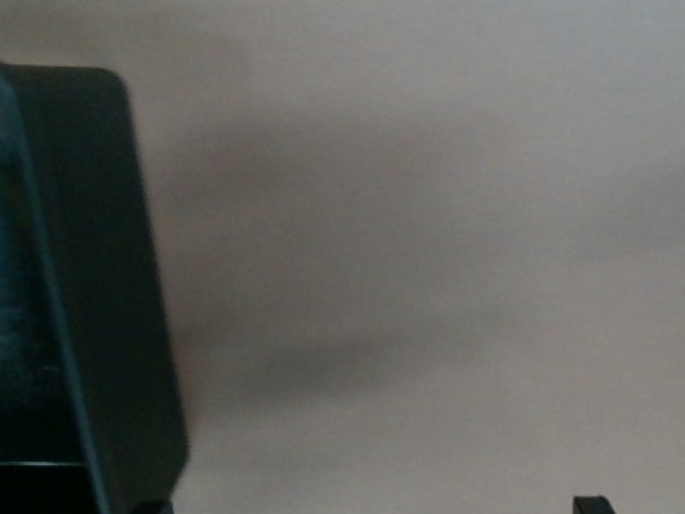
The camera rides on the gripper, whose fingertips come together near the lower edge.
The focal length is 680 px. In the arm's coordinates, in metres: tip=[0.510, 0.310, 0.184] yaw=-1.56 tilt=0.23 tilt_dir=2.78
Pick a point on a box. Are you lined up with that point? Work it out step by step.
Box: at (86, 297)
Going straight down, the gripper lands at: (425, 261)
Gap right in the image: about -0.128 m
Gap up in the image: about 0.011 m (measured in the arm's xy plane; from this camera angle, the point appears below the landing spot)
Image right, in the arm's axes = (cos(yaw), sin(yaw)) = (cos(-1.56), sin(-1.56)) = (0.011, -1.000)
Image up, in the arm's axes = (-sin(yaw), cos(yaw)) = (1.000, 0.011)
Move = gap right * image right + gap up * image up = -0.128 * (0.011, -1.000) + 0.011 * (1.000, 0.011) = (0.010, 0.128) m
Target = tip + move = (0.510, 0.310) + (0.010, 0.128) = (0.520, 0.438) m
Length of the move = sqrt(0.010^2 + 0.128^2) = 0.128 m
Lined up (within 0.02 m)? 0.128 >= 0.02, so no
